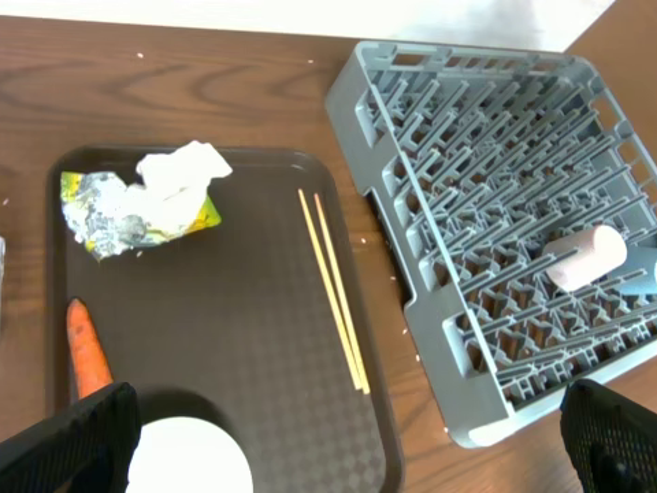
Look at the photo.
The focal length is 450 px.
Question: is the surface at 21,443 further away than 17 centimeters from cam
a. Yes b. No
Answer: b

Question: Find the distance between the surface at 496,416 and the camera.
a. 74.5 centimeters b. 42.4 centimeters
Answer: b

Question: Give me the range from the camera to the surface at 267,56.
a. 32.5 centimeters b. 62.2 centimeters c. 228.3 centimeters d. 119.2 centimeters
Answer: b

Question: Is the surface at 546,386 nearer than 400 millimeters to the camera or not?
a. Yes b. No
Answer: b

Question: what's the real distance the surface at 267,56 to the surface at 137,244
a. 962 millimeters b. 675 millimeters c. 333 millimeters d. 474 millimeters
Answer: c

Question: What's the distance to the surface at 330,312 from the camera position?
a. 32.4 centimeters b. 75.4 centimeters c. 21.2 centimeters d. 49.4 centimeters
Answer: d

